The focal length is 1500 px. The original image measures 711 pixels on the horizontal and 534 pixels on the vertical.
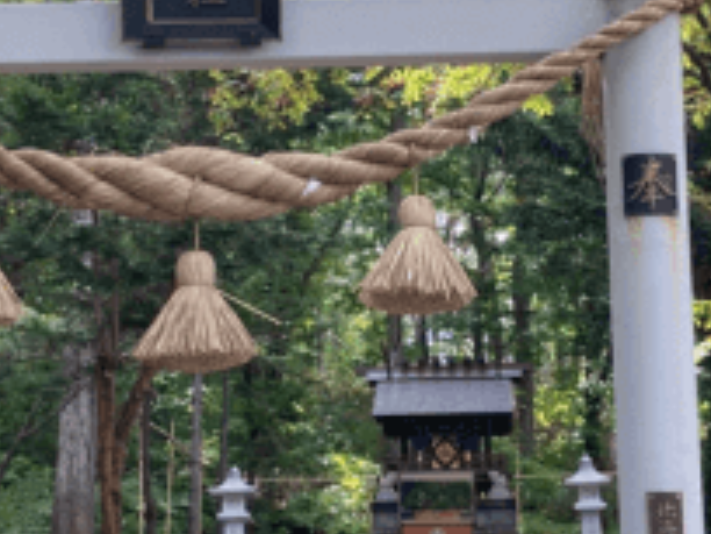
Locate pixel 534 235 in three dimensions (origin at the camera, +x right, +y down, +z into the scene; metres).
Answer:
(1.88, -0.33, 15.58)

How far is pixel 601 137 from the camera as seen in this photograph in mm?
3955

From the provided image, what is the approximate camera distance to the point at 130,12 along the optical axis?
3.70 metres

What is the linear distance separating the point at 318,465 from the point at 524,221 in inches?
228

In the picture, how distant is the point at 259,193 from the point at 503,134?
1238 cm

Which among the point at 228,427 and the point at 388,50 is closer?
the point at 388,50

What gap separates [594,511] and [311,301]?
6.67 meters

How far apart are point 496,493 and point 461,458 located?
0.51 meters

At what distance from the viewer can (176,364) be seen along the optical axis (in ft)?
13.4

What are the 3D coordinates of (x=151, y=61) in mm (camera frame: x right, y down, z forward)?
(-501, -507, 3750)

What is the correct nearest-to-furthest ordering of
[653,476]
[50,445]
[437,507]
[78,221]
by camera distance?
[653,476] → [78,221] → [437,507] → [50,445]

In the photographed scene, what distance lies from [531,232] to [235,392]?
596 cm

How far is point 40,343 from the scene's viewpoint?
594 inches

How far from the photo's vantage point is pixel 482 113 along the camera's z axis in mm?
3654

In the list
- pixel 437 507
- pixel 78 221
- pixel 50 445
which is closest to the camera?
pixel 78 221

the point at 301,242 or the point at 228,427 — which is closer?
the point at 301,242

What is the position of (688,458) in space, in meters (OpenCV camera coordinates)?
(0.81, 0.46, 3.58)

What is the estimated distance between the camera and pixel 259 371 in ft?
65.2

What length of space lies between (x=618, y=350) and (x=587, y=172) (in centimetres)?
1158

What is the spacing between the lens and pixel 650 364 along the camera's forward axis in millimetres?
3614

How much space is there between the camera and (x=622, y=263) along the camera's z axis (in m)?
3.68

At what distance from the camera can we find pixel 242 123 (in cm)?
1403

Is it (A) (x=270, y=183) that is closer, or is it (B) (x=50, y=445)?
(A) (x=270, y=183)
